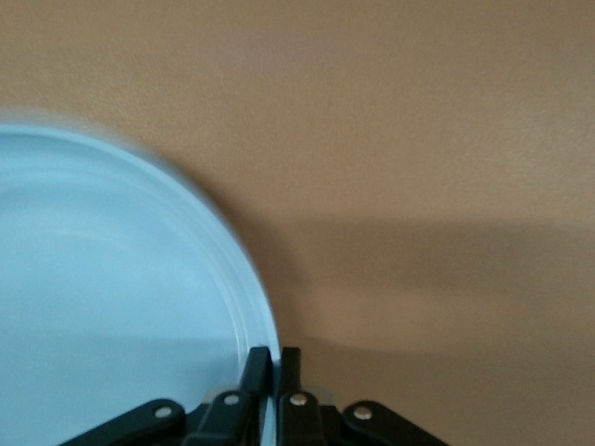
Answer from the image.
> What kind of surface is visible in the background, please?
A plain tan-brown surface
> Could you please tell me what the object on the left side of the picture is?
It is a round, light blue plate.
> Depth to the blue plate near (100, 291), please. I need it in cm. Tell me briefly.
About 16.4 cm from the camera.
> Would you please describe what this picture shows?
A black gripper with its fingers together is at the edge of a light blue plate on a plain brown surface, with soft shadows to the right.
